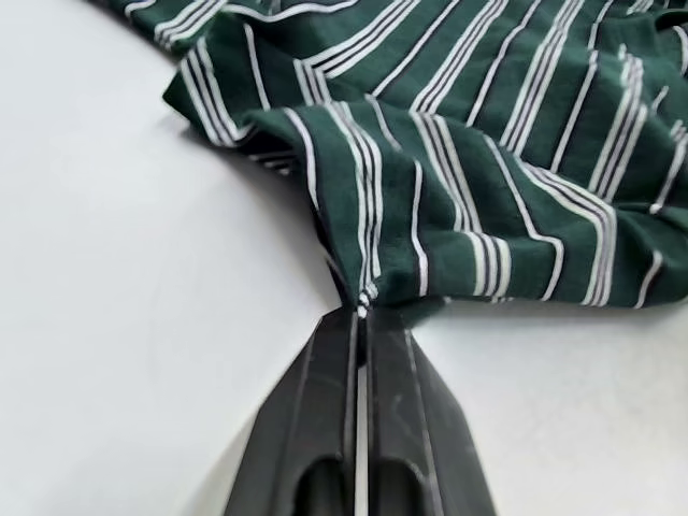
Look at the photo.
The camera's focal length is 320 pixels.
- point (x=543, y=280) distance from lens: 11 cm
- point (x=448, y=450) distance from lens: 5 cm
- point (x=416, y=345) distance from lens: 7 cm
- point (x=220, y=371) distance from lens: 9 cm
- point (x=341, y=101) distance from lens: 13 cm
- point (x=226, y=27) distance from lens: 12 cm
